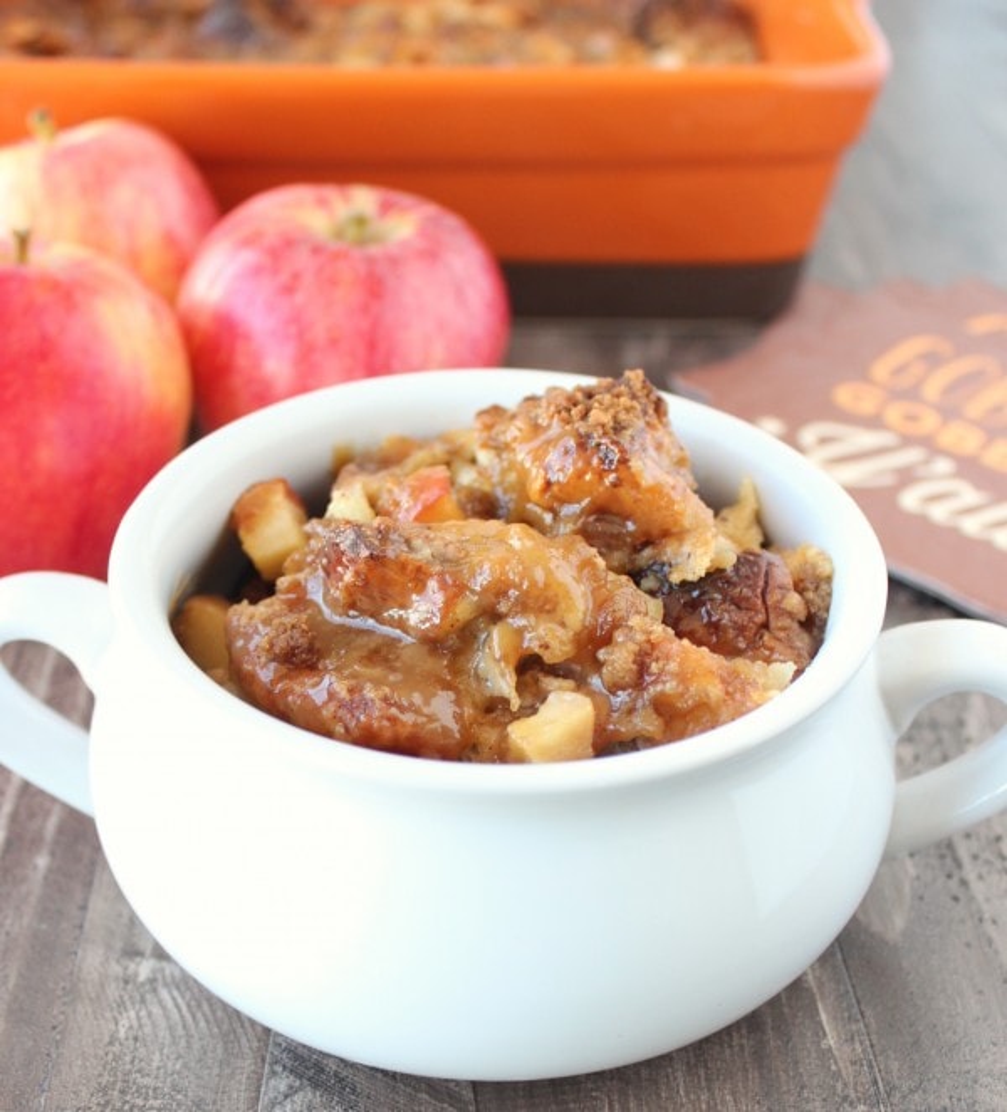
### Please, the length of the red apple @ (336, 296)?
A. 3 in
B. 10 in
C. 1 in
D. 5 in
A

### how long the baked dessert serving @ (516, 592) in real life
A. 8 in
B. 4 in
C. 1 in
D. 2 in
B

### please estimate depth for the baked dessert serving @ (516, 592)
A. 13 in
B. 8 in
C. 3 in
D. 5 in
A

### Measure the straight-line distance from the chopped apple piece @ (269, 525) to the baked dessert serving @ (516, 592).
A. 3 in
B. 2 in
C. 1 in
B

